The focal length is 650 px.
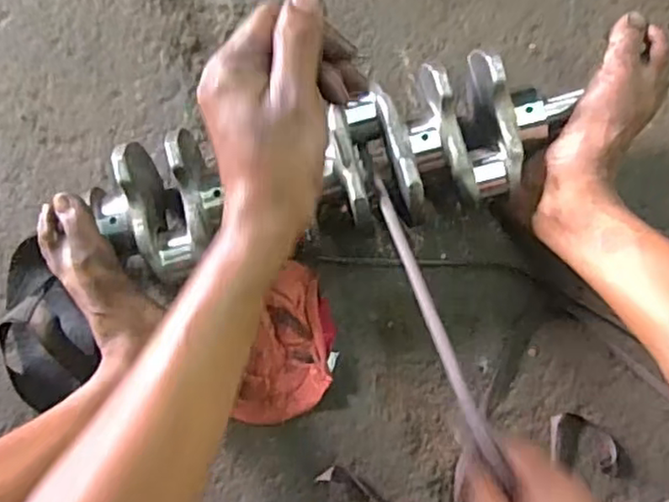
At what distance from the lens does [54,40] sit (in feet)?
2.546

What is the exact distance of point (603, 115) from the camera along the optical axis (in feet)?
2.015

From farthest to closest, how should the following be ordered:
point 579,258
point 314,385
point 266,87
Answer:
point 314,385 → point 579,258 → point 266,87

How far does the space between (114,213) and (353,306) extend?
27.1 cm

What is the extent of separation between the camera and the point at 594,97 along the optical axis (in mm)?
622

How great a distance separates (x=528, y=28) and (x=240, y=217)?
547 millimetres

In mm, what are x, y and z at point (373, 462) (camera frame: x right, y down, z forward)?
(41, 227, 699)

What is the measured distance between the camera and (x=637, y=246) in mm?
568

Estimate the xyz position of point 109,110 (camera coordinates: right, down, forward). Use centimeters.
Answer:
(-26.1, -16.3, 75.8)

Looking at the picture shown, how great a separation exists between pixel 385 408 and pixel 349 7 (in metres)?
0.456

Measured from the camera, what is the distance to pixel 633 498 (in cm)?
68.1

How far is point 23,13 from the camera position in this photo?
782 mm

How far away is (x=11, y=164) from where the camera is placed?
766mm

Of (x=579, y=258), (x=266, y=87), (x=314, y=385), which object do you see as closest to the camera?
(x=266, y=87)

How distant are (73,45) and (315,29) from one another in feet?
1.844

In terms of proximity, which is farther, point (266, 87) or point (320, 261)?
point (320, 261)

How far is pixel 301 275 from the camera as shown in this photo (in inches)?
28.30

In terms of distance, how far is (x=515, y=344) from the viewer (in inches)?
28.00

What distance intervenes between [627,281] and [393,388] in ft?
0.893

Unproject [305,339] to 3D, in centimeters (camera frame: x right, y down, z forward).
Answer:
(-3.1, 9.4, 69.9)

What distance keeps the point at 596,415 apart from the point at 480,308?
165 millimetres

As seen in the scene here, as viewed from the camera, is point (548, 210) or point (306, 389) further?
point (306, 389)

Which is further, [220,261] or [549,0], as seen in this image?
[549,0]
